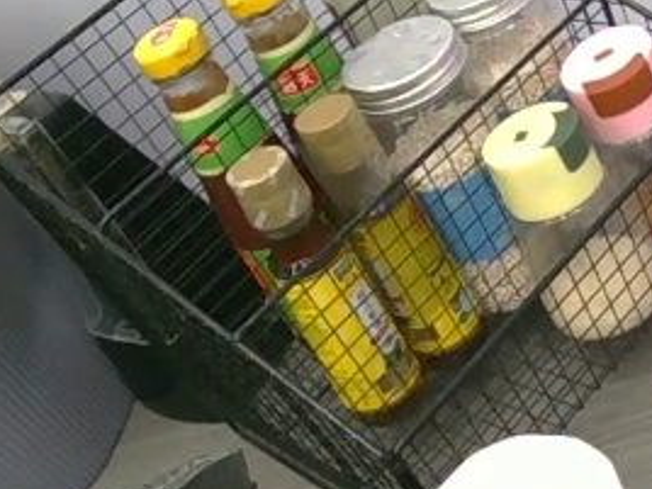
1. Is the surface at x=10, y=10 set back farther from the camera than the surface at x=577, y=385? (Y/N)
Y
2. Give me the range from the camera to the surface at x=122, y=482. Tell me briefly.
The range from the camera to the surface at x=122, y=482 is 66.8 centimeters.
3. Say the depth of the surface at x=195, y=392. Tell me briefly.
The range from the camera to the surface at x=195, y=392 is 65.0 centimeters.
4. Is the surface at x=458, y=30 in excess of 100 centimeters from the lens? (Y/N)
N
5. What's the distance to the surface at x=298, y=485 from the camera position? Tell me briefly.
In camera coordinates, the surface at x=298, y=485 has a depth of 59.1 centimeters.
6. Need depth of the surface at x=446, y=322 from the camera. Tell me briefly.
From the lens, the surface at x=446, y=322 is about 52.9 centimeters away.
